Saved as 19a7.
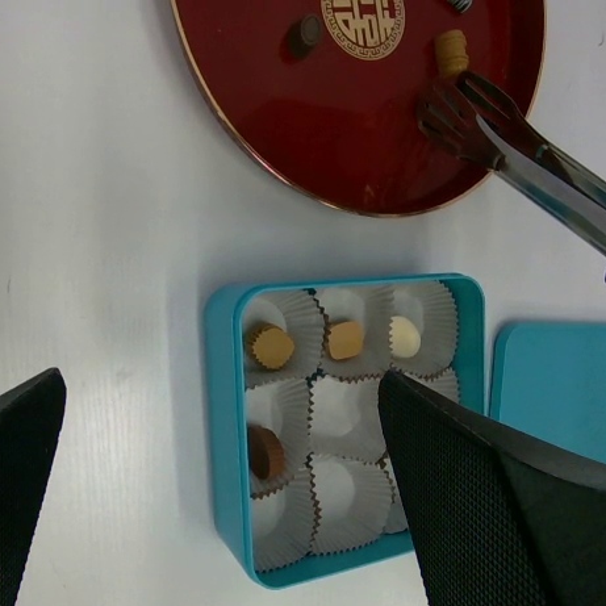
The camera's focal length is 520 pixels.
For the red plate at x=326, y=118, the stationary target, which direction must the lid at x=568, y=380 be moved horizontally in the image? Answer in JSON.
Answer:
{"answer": "left"}
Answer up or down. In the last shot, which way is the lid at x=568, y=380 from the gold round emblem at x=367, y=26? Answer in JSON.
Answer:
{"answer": "down"}
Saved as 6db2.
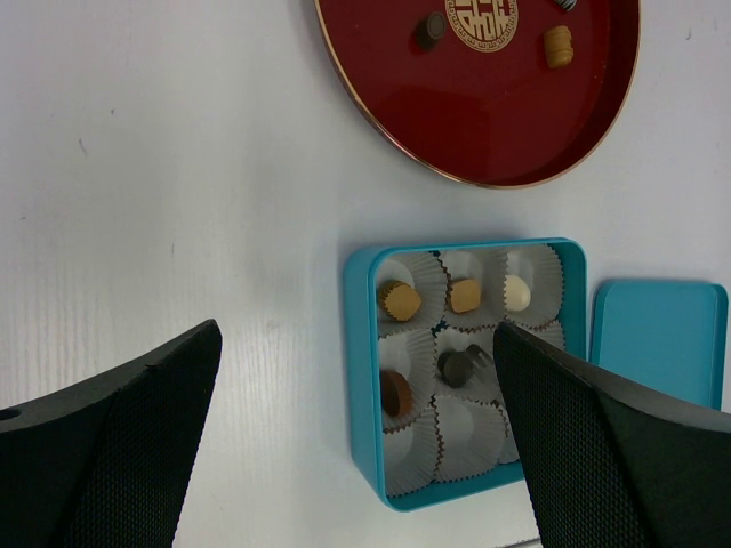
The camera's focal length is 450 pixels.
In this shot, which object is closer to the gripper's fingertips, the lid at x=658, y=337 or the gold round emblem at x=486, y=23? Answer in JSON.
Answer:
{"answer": "gold round emblem"}
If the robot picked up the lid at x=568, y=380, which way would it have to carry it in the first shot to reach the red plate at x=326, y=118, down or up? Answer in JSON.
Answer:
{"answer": "up"}
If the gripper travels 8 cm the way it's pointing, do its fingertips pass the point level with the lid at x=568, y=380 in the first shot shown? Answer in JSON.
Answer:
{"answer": false}
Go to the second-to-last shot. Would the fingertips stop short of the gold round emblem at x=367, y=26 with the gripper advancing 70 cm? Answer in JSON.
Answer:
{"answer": false}
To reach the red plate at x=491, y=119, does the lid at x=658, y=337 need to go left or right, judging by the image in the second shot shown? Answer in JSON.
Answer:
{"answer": "left"}
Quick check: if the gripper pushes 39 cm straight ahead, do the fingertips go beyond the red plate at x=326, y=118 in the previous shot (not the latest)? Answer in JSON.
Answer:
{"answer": true}
